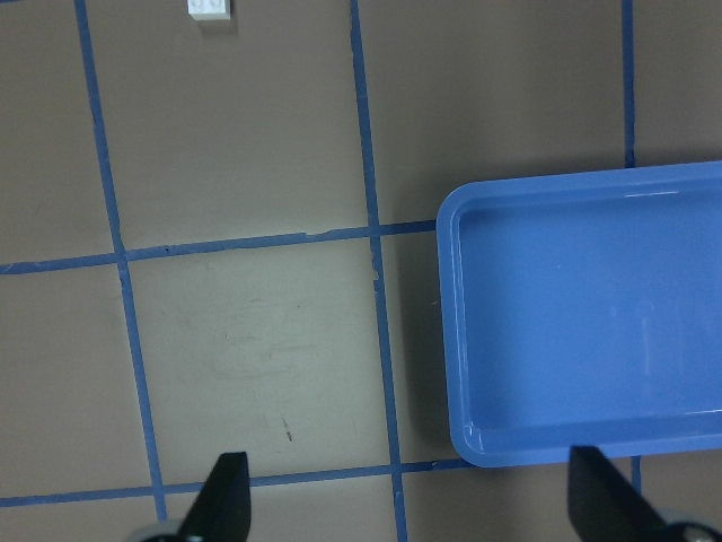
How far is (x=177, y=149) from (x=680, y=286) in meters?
0.491

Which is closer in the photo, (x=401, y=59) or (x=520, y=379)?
(x=401, y=59)

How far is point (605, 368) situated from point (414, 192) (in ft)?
0.844

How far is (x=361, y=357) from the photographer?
1.685 feet

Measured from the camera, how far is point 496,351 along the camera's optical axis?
0.520 metres

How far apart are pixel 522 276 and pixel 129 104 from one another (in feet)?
1.296

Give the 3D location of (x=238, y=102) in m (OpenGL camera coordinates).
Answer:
(-0.118, 0.150, -0.473)

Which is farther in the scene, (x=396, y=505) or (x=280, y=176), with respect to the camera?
(x=396, y=505)

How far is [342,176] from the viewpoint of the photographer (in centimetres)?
48.5

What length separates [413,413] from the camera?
526 mm

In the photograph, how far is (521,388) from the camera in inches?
20.52

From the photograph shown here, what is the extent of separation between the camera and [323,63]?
1.529 ft

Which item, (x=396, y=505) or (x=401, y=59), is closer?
(x=401, y=59)

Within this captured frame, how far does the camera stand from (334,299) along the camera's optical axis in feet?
1.654

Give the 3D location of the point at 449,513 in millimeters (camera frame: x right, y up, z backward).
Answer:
(81, -249, -538)

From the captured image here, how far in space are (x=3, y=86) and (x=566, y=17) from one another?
1.647 feet

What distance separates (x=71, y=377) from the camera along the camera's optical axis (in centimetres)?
51.8

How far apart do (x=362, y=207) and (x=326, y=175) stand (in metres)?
0.044

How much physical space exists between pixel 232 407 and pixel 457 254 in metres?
0.265

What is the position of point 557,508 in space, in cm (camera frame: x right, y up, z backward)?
(19.0, -24.2, -53.3)

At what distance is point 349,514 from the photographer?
21.22 inches
